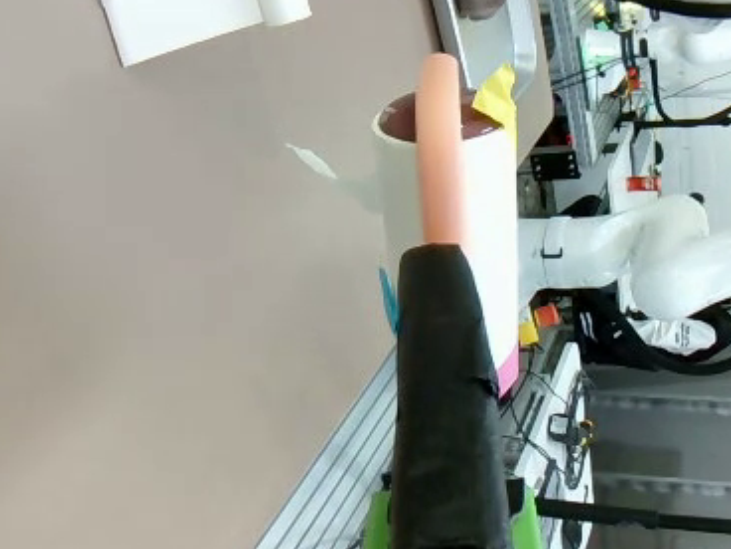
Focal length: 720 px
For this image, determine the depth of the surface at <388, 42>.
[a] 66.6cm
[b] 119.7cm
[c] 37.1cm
a
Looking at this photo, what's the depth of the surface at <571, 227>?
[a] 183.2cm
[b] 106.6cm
b
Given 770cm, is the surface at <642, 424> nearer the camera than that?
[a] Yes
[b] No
a
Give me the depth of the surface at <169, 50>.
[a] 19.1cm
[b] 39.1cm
b
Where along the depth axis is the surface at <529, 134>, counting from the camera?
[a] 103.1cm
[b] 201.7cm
a
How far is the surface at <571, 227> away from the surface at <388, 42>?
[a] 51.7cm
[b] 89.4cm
a
